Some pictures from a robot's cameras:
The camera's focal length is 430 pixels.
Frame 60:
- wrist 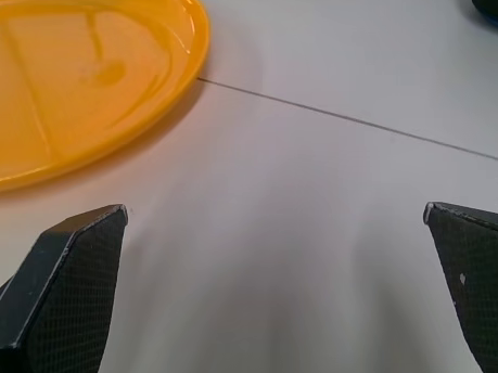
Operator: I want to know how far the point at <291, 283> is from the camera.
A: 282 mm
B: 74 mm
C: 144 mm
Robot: C
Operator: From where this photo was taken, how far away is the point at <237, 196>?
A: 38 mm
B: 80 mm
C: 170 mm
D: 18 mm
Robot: C
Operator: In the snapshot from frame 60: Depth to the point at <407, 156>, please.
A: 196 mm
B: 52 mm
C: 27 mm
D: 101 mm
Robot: A
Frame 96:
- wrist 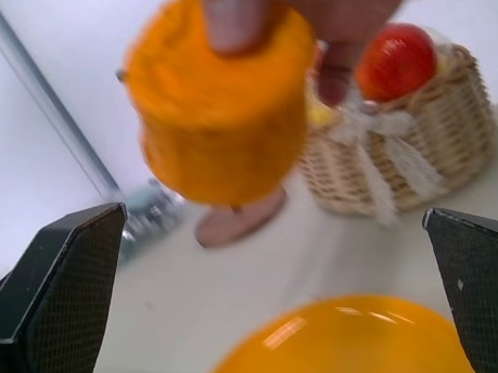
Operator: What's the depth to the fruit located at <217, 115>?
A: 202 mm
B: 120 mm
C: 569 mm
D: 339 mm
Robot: B
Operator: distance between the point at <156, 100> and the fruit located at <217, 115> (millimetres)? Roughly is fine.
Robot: 19 mm
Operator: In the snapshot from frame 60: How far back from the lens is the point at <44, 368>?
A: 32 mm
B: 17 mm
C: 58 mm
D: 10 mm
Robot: C
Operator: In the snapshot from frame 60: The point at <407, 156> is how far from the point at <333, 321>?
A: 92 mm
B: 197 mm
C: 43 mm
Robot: A
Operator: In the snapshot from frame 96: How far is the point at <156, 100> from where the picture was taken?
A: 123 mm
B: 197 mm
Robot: A
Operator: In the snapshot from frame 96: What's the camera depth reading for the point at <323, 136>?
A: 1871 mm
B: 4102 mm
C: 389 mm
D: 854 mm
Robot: C
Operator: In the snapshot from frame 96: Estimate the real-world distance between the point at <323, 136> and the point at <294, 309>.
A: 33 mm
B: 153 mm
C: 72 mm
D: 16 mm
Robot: B
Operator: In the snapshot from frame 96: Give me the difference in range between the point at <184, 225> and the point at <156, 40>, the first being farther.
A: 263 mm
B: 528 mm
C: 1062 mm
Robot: B
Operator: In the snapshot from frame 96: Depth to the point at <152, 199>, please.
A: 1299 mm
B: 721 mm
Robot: B
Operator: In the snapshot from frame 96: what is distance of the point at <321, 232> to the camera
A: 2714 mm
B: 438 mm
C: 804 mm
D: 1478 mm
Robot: B
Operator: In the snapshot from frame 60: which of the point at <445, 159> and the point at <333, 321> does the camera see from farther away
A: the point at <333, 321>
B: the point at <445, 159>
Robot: B
